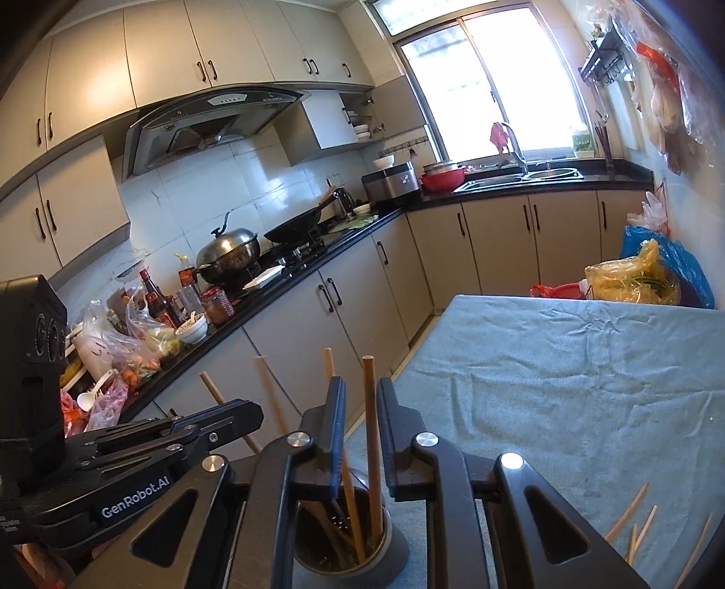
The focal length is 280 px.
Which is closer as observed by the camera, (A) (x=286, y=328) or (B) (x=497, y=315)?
(B) (x=497, y=315)

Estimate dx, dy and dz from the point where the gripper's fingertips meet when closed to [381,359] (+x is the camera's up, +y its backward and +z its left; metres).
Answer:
(-0.204, -1.302, -0.126)

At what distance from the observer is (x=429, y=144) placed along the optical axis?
167.1cm

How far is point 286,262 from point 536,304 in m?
0.960

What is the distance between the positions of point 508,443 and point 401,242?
137.0cm

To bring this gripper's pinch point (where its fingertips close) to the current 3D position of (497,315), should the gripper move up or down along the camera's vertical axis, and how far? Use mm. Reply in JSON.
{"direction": "up", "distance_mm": 32}

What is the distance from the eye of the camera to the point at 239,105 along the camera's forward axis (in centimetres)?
82.4

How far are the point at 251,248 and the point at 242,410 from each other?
1023mm

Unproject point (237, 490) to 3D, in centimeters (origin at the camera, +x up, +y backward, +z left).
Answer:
(-4.9, -6.0, 3.3)

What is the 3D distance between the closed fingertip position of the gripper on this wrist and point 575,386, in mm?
322

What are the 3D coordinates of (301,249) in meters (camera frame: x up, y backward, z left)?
(0.289, -1.239, 0.256)

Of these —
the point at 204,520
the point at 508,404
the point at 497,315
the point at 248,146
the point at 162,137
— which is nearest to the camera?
the point at 204,520

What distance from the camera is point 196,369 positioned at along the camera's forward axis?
0.737 meters

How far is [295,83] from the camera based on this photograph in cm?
108.6

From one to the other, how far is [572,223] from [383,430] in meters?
1.420

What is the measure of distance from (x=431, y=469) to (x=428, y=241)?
1611 millimetres

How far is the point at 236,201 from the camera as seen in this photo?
1.313 metres

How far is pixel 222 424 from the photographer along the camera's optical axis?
126 mm

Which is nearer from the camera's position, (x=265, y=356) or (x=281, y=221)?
(x=265, y=356)

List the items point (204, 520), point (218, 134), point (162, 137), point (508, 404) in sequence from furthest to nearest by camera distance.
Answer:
point (218, 134)
point (162, 137)
point (508, 404)
point (204, 520)

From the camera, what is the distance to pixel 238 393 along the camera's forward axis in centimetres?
84.4

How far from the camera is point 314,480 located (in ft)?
0.213

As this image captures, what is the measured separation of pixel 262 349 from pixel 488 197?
1.235m

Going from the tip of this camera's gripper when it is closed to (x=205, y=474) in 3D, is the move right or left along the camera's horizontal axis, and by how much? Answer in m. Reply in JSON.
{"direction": "left", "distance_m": 0.043}

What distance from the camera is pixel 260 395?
909mm

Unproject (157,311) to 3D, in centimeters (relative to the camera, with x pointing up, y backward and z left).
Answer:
(0.6, -78.9, 69.9)

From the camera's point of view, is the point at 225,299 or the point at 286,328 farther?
the point at 286,328
